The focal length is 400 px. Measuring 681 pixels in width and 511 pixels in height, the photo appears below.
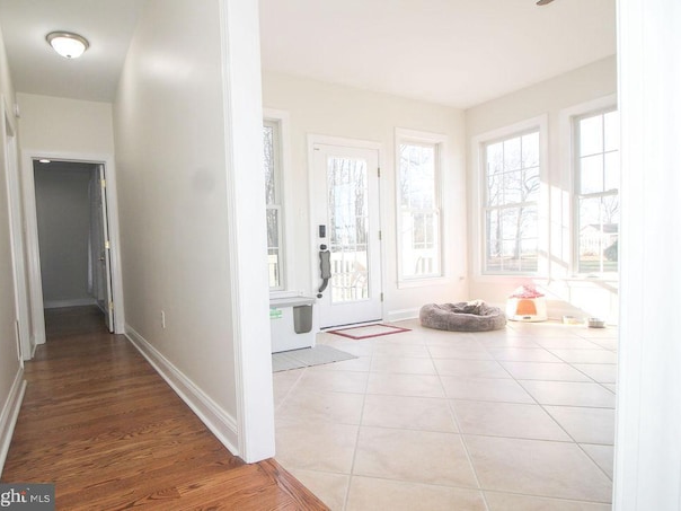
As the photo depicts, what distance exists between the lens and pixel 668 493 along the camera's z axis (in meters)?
0.57

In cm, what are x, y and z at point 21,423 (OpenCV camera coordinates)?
(-167, 88, 206)

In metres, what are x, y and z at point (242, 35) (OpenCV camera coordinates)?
(-0.39, -0.87, 1.57)

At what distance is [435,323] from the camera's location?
4228 mm

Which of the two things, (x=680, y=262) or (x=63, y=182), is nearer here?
(x=680, y=262)

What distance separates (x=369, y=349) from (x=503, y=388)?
50.7 inches

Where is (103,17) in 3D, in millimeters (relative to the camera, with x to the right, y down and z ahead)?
(-1740, -1743, 2891)

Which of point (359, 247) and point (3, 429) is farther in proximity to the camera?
point (359, 247)

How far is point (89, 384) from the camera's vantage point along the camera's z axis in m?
2.68

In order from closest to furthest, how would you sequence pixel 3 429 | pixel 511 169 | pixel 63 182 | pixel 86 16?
pixel 3 429 < pixel 86 16 < pixel 511 169 < pixel 63 182

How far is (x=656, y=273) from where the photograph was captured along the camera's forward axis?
1.90 ft

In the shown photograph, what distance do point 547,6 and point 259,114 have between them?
2.76 metres

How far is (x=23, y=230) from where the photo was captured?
3758 mm

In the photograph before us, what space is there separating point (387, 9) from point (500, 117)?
259 centimetres

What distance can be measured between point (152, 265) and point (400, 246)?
112 inches

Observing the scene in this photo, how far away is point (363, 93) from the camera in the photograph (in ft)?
15.1

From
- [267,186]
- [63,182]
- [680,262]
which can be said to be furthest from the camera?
[63,182]

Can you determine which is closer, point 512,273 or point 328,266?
point 328,266

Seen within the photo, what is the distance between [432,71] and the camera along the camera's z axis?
4.21 metres

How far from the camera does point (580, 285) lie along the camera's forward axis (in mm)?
4330

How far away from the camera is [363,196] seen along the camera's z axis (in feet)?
15.1

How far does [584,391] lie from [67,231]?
7.55m

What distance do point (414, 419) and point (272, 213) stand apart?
2.61 m
